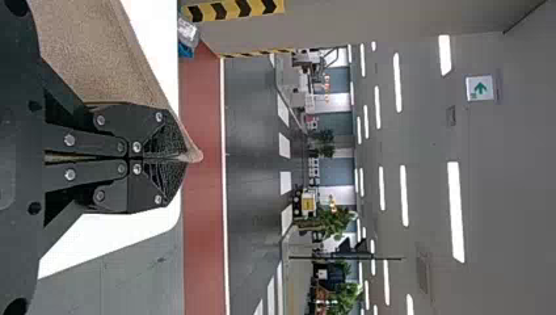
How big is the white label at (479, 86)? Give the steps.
Actual size ~ 22.3 cm
Edges: (479, 76), (481, 100)
Size in the image = sqrt((481 - 479)**2 + (100 - 76)**2) = 24 px
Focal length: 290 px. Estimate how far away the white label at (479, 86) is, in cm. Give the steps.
Depth = focal length * actual size / size in the image = 290 * 22.3 / 24 = 269.5 cm
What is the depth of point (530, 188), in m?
2.282
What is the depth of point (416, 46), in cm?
490.7
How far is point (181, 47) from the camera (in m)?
2.052
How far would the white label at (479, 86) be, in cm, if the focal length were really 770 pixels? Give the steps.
Depth = focal length * actual size / size in the image = 770 * 22.3 / 24 = 715.5 cm
